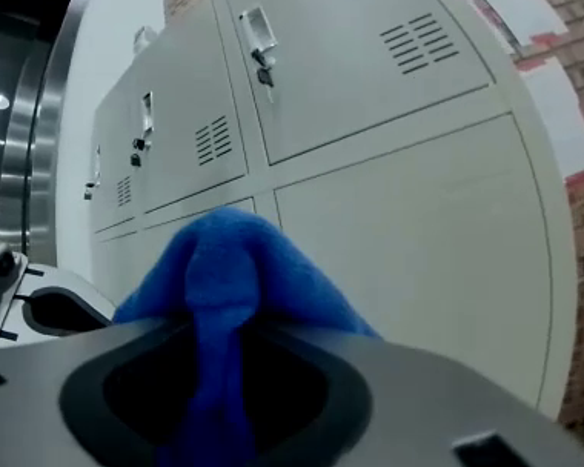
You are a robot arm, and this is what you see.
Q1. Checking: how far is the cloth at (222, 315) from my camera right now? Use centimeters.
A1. 9.1 cm or so.

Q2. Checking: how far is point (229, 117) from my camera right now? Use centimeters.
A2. 29.7 cm or so.

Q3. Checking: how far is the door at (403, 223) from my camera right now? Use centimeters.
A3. 22.6 cm or so.

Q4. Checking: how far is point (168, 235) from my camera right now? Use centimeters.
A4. 35.8 cm or so.

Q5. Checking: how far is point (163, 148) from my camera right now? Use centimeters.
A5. 35.9 cm or so.

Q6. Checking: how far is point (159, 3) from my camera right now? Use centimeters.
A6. 91.6 cm or so.

